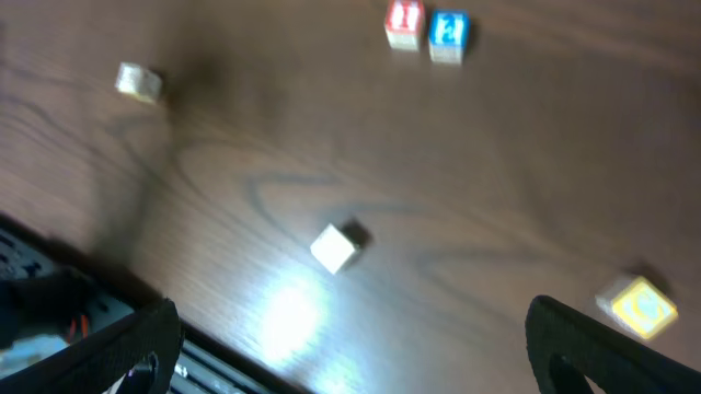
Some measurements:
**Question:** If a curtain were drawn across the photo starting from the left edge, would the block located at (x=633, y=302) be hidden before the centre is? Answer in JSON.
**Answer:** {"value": "no"}

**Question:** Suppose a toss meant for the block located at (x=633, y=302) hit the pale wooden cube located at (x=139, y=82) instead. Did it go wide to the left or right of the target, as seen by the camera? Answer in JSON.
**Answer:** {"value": "left"}

